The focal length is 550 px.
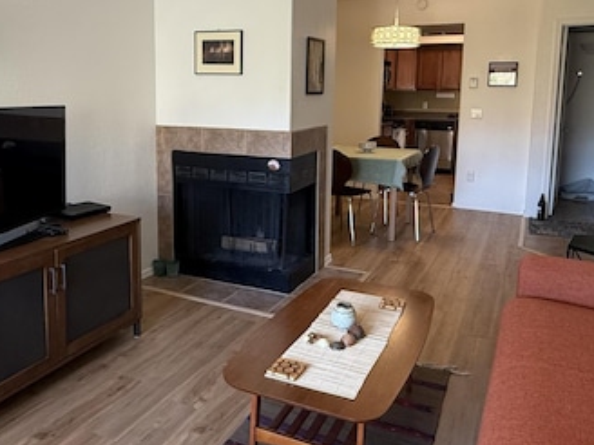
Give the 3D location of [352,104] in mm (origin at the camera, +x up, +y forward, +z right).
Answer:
(1520, 6823, 680)

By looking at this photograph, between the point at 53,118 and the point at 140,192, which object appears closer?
the point at 53,118

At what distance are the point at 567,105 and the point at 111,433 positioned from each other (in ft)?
23.1

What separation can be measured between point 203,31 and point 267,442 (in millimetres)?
2667

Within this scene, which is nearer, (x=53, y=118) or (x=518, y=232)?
(x=53, y=118)

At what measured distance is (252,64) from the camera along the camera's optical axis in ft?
11.3

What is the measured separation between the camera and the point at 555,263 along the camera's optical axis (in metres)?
2.53

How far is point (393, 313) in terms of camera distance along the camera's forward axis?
235cm

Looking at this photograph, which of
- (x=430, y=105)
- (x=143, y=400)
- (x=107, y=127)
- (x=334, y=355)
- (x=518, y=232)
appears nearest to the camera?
(x=334, y=355)

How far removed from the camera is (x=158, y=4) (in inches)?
143

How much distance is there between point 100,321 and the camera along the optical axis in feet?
8.88

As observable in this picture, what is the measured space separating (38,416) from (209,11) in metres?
2.58

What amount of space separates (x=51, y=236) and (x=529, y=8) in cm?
538

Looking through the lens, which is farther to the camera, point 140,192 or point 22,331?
point 140,192

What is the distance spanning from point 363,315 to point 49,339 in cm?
136

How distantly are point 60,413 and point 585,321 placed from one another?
2159mm

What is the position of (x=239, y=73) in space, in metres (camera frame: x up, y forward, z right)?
(0.99, 3.50, -0.38)

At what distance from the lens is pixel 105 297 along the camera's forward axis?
8.94ft

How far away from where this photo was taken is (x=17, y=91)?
273 cm

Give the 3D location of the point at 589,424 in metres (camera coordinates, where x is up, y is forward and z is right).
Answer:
(-0.54, 1.61, 0.79)

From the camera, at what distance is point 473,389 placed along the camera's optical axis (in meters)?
2.65

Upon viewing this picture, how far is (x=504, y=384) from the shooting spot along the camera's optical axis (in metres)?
1.83

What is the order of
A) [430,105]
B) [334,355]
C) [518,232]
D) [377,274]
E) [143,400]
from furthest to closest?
[430,105] > [518,232] > [377,274] > [143,400] > [334,355]
